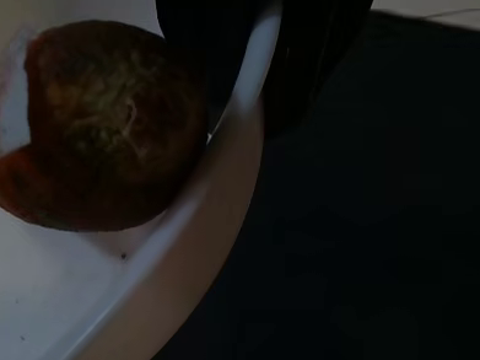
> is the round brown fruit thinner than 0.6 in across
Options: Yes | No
No
